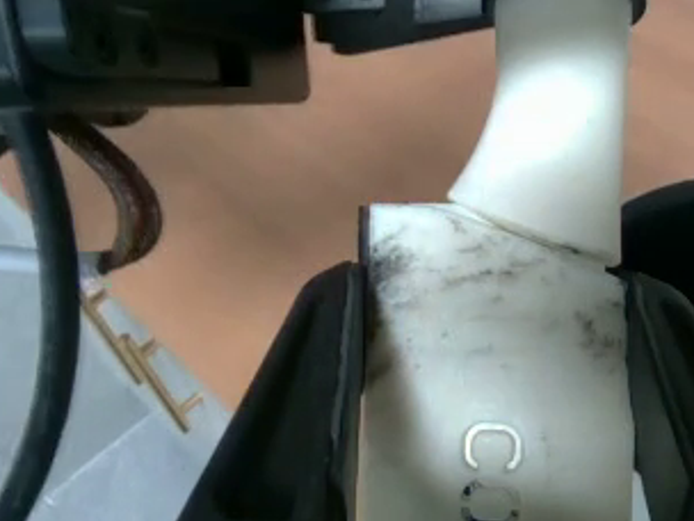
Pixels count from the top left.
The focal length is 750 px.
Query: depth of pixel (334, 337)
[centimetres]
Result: 10.9 centimetres from the camera.
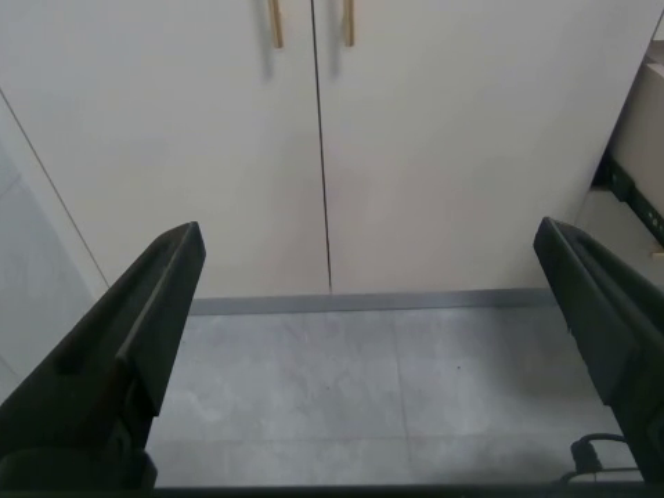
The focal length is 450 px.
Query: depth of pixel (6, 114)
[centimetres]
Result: 60.1 centimetres from the camera.
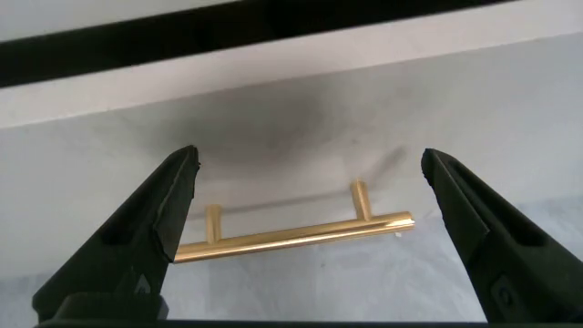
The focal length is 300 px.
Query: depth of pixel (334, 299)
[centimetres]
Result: 53.5 centimetres from the camera.
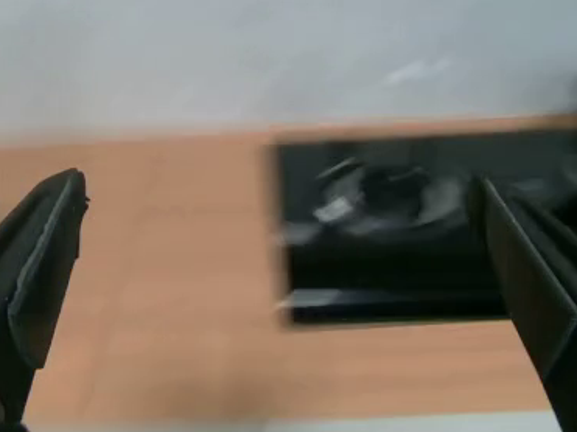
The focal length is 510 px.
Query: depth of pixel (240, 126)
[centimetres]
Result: 92.7 centimetres from the camera.
